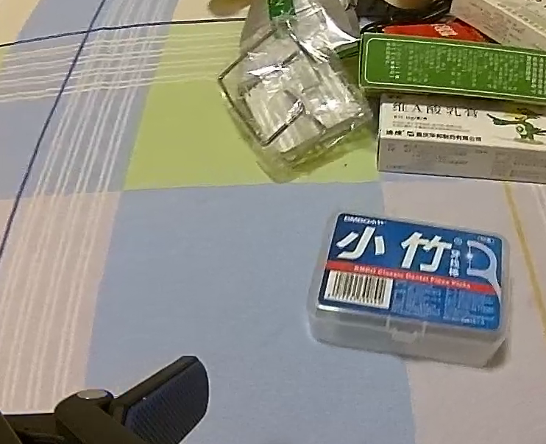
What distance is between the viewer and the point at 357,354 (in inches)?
9.39

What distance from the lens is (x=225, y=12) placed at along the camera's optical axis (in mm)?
411

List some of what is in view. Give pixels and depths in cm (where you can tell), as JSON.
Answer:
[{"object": "long white medicine box", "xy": [488, 140], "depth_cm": 27.1}, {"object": "small clear floss pick box", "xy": [410, 288]}, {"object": "table", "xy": [104, 240], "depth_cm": 29.2}, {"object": "green box", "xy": [462, 66], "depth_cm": 27.6}]

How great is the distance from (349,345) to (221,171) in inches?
5.02

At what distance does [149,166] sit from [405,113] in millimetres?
151

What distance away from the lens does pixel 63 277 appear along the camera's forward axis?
0.280m

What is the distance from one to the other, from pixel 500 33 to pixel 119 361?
0.314 meters

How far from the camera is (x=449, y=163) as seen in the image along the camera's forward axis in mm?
285

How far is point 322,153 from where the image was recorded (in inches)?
12.16

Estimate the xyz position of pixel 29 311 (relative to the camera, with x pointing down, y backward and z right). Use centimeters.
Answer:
(4.5, -27.0, -13.2)

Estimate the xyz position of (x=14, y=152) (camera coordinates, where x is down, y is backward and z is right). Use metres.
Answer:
(-0.046, -0.343, -0.178)

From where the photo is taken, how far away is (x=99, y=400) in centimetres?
10.3

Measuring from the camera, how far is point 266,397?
0.232m

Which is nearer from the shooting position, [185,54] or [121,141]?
[121,141]

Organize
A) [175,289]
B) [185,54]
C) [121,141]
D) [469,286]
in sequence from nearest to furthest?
1. [469,286]
2. [175,289]
3. [121,141]
4. [185,54]

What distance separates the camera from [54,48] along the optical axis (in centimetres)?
40.9

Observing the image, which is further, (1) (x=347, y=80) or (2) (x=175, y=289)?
(1) (x=347, y=80)

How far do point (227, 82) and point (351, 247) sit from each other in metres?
0.142
